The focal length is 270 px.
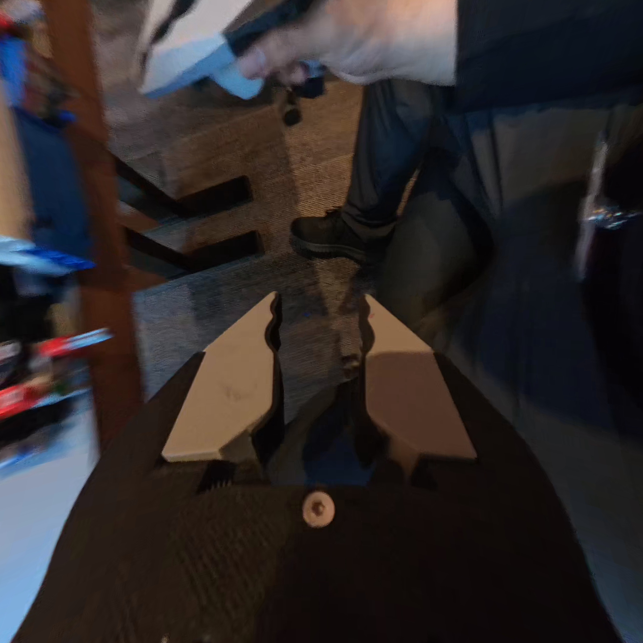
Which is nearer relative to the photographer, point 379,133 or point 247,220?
point 379,133

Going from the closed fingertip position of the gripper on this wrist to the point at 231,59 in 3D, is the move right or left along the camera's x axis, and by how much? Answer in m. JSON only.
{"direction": "left", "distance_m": 0.054}

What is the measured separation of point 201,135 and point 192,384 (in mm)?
1130

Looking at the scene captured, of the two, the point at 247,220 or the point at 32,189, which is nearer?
the point at 32,189

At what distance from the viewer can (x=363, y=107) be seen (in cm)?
45.3

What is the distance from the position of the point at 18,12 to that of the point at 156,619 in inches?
9.34

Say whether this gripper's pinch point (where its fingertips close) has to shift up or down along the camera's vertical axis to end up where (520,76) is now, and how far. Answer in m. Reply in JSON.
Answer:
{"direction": "up", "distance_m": 0.169}

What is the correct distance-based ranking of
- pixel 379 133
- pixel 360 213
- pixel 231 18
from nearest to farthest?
pixel 231 18 → pixel 379 133 → pixel 360 213

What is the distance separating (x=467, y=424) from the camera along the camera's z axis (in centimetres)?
6.9

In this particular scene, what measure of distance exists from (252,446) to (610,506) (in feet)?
0.728

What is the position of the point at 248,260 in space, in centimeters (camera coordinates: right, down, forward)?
(-23.1, -19.3, 85.4)

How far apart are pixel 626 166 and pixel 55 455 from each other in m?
0.362

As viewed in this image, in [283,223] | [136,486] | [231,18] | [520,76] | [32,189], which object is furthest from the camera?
[283,223]

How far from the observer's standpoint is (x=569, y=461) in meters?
0.169

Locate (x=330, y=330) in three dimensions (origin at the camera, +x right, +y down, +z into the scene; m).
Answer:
(0.025, 0.026, 0.792)

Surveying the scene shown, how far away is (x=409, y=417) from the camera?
71 mm

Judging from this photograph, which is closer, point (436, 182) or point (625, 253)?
point (625, 253)

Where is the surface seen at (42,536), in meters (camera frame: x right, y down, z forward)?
(-0.120, 0.092, 0.116)

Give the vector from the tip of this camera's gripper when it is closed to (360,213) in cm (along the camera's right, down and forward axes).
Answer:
(8.8, -22.8, 45.3)

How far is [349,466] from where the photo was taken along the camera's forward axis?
0.213 metres

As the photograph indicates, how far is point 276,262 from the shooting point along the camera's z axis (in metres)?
0.838

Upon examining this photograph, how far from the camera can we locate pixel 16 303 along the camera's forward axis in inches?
4.43

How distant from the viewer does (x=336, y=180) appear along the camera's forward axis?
32.66 inches

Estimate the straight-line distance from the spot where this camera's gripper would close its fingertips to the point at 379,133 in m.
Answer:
0.409

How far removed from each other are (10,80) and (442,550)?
21.6 centimetres

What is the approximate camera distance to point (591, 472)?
0.163 metres

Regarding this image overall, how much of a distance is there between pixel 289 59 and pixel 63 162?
151 millimetres
